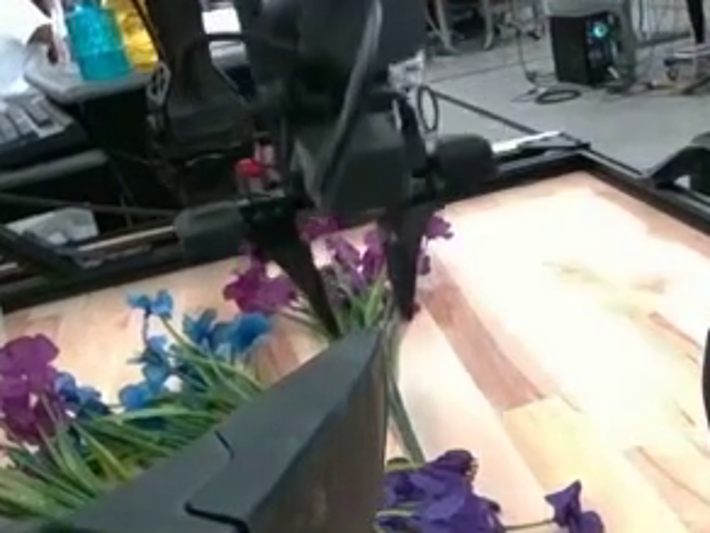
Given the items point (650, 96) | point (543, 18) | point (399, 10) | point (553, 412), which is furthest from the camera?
point (543, 18)

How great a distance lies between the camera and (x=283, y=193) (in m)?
0.447

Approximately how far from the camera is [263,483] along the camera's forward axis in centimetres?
6.6

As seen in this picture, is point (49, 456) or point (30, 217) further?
point (30, 217)

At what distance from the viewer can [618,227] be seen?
638 millimetres

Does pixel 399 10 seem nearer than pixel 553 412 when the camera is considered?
Yes

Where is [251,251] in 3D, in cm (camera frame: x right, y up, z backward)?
(-5.3, 0.8, -43.6)

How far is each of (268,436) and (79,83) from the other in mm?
1128

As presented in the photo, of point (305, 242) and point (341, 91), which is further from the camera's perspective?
point (305, 242)

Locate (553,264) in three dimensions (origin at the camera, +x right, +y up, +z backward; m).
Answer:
(0.154, 0.002, -0.597)

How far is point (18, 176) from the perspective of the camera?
1.064 metres

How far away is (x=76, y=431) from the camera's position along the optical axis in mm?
459

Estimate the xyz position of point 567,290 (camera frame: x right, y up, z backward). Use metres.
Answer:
(0.153, -0.018, -0.550)

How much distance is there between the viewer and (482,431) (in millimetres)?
413

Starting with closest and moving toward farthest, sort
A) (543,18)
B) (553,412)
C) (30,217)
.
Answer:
(553,412), (30,217), (543,18)

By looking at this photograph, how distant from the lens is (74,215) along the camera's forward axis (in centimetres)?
107.1

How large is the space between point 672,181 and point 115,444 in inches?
19.19

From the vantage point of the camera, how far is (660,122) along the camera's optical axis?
4.281 m

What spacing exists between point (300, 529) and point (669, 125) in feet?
15.160

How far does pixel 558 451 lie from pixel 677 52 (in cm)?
554.0

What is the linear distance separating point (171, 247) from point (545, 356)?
0.424m

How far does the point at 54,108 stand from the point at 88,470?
808mm

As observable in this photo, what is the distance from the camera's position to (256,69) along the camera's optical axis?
435 mm
